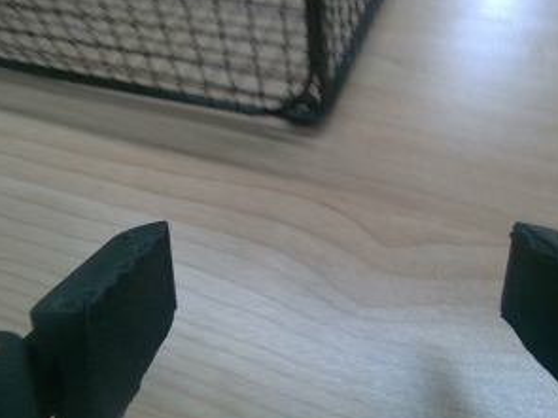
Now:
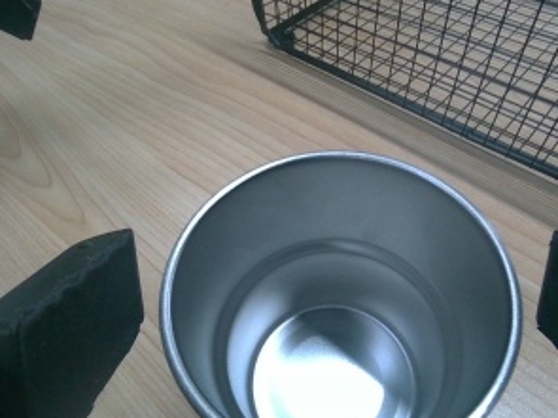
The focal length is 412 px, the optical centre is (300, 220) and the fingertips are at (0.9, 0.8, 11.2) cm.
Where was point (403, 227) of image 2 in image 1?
out of view
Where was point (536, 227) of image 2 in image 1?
[106, 146]
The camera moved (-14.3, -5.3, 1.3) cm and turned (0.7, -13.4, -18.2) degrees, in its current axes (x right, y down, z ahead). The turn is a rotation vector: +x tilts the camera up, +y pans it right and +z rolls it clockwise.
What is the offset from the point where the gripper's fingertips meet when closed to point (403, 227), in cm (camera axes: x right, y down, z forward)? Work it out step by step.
Same point in image 1: out of view, so can't triangulate
Estimated depth ~ 12.4 cm
Right of the camera = (x - centre x) * depth / focal length = (403 - 300) * 12.4 / 412 = 3.1 cm
Down from the camera = (y - centre y) * depth / focal length = (227 - 220) * 12.4 / 412 = 0.2 cm
From the fingertips = (right, down, depth) - fingertips = (3.1, 0.2, 12.4) - (0.9, 0.8, 11.2) = (2.2, -0.6, 1.2) cm
Between the fingers? maybe
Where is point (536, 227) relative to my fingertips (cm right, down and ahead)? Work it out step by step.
Same point in image 1: (106, 146)
Lens distortion: small
With the camera's turn undone = (106, 146) rotated by (-0.7, 13.4, 18.2) degrees = (241, 118)
Disparity in x = 241 - 536 = -295 px
Pixels from centre = 241 - 300 = -59 px
Depth = (focal length * move right - pixels from centre * move ahead) / disparity = (412 * (-14.3) - (-59) * 1.3) / (-295) = (-5891.6 - (-76.7)) / (-295) = -5814.9 / (-295) = 19.7 cm
Right of the camera = (x - centre x) * depth / focal length = (536 - 300) * 19.7 / 412 = 11.3 cm
Down from the camera = (y - centre y) * depth / focal length = (227 - 220) * 19.7 / 412 = 0.3 cm
From the fingertips = (right, down, depth) - fingertips = (11.3, 0.3, 19.7) - (0.9, 0.8, 11.2) = (10.4, -0.5, 8.5) cm
Between the fingers? no
